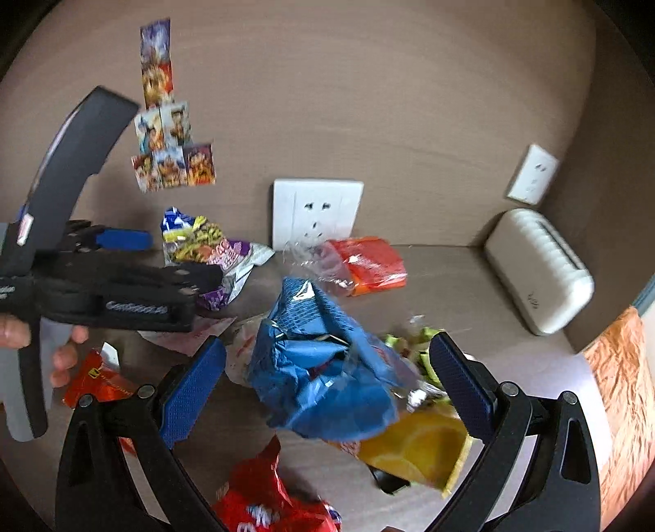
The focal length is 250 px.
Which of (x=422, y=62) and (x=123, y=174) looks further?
(x=123, y=174)

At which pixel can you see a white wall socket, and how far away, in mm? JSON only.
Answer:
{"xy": [317, 213], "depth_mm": 245}

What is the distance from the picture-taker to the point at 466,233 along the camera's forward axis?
1.046ft

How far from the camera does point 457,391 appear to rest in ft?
0.259

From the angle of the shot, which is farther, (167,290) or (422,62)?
(422,62)

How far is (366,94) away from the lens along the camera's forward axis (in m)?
0.171

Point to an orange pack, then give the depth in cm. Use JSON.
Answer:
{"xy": [368, 262], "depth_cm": 22.3}

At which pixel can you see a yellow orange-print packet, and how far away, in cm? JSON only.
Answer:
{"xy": [421, 450], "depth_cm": 9.7}

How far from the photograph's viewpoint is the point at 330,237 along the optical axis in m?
0.273

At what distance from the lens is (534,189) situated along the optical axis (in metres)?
0.262

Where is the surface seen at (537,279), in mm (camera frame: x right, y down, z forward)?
(264, 14, 232)

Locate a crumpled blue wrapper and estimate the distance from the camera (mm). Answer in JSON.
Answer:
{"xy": [323, 368], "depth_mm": 108}

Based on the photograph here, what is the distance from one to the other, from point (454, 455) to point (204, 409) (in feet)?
0.550

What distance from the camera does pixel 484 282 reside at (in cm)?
29.2

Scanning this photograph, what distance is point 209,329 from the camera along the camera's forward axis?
164mm

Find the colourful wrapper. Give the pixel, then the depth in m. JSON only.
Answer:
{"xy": [208, 245], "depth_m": 0.192}

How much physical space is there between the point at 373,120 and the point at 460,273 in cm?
21.9

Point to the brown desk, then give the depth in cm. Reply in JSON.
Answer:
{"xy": [470, 266], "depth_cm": 31.1}

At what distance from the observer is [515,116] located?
184mm

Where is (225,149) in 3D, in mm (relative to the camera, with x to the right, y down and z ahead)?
(-87, -103, 188)

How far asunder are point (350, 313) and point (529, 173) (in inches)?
12.16

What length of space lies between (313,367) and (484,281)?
292mm
